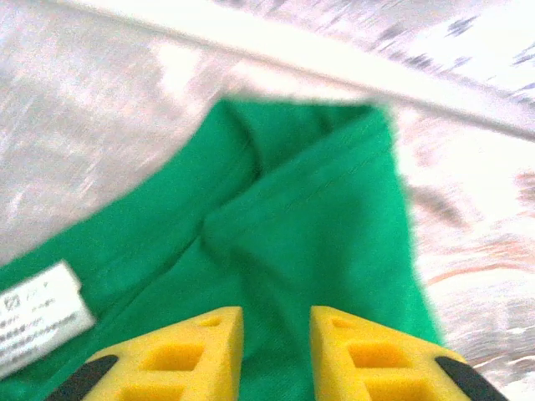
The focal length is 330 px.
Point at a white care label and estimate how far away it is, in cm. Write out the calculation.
Location: (42, 317)
Edge pixels: (15, 286), (51, 351)
Size in the image = √((51 - 15)² + (351 - 286)²) = 74 px
Actual size ≈ 2.1 cm
Depth = focal length × actual size / size in the image = 330 × 2.1 / 74 = 9.4 cm
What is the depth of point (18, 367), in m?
0.091
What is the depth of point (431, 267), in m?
0.154
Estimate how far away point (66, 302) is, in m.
0.096
